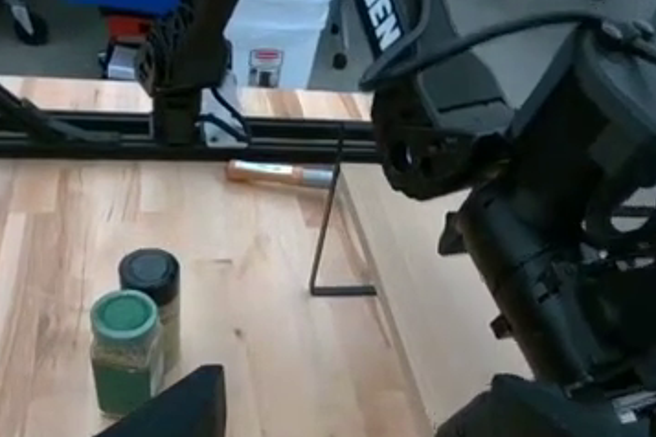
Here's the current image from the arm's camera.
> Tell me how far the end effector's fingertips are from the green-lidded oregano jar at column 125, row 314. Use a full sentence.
From the end effector fingertips to the green-lidded oregano jar at column 125, row 314 it is 324 mm.
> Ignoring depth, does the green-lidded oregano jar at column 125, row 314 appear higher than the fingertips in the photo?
Yes.
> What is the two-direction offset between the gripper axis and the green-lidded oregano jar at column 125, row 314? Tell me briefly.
Shift 133 mm left and 99 mm down.
